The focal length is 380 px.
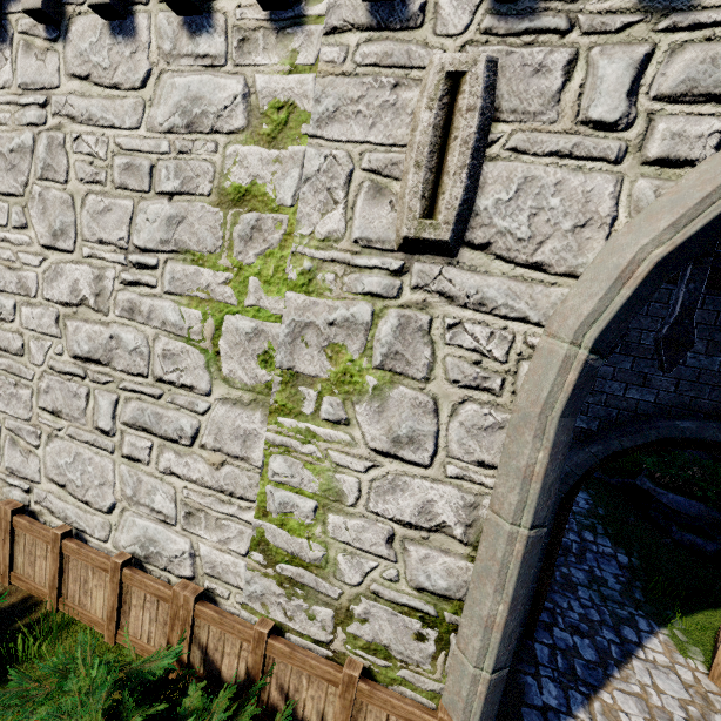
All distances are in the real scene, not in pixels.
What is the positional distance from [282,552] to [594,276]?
3.88m

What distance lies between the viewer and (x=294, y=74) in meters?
3.50

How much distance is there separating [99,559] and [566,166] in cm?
642

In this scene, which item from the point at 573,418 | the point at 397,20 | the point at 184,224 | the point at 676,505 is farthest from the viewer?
the point at 676,505

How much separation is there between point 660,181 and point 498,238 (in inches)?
44.6

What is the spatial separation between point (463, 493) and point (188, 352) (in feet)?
10.5

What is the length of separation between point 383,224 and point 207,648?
16.2 ft

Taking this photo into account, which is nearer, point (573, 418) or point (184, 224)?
point (573, 418)

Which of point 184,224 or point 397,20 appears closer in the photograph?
point 397,20

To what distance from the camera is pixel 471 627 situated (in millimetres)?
3266

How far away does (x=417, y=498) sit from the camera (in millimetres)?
3475

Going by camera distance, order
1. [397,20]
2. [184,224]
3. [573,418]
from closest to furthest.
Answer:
[573,418] → [397,20] → [184,224]

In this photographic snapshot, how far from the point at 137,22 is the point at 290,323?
3621 millimetres

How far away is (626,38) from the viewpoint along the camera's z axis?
268cm

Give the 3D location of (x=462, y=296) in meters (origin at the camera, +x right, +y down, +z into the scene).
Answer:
(0.86, -0.54, 3.19)

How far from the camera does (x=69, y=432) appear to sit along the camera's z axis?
487cm

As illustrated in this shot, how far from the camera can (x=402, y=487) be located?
3510 millimetres

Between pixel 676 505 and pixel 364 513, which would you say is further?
pixel 676 505

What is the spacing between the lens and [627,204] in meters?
2.77

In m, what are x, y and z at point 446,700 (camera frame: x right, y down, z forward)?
(0.79, 3.12, 3.45)

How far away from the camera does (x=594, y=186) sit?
282cm

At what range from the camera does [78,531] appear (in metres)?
4.99

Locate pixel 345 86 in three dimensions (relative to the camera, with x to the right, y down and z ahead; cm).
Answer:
(-13, -243, 333)
